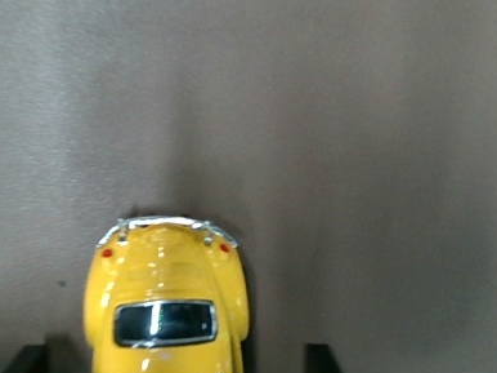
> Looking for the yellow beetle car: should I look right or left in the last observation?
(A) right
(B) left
B
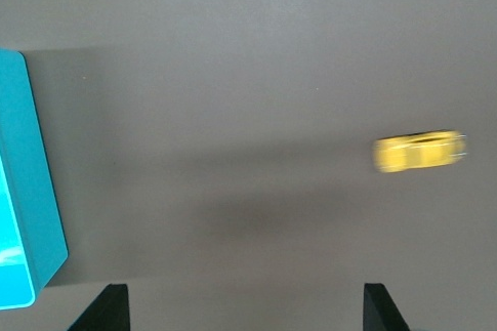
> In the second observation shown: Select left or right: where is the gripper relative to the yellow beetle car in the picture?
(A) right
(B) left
B
